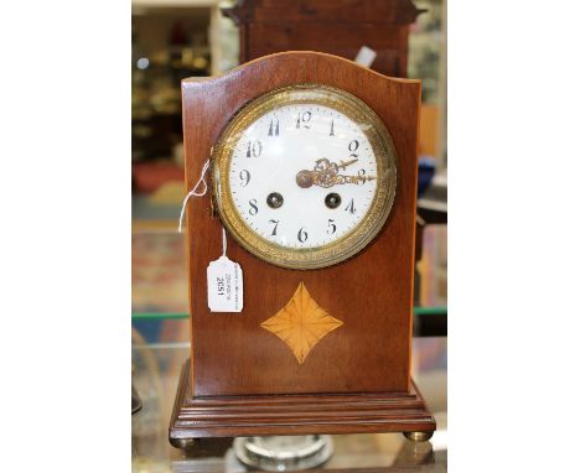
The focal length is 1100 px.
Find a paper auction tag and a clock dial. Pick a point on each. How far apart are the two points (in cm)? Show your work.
Paper auction tag: at (224, 286), depth ≈ 81.2 cm
Clock dial: at (305, 176), depth ≈ 79.9 cm
Gap in the image plane ≈ 10.0 cm
Depth gap = 81.2 - 79.9 = 1.3 cm
Straight-line distance = √(gap in the image plane² + depth gap²) = √(10.0² + 1.3²) = 10.1 cm
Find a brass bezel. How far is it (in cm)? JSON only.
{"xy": [373, 211], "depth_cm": 80.8}
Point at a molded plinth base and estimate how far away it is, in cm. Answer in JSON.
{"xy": [295, 415], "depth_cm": 81.9}
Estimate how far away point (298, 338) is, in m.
0.827
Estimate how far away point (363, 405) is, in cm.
82.9
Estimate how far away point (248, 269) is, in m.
0.815
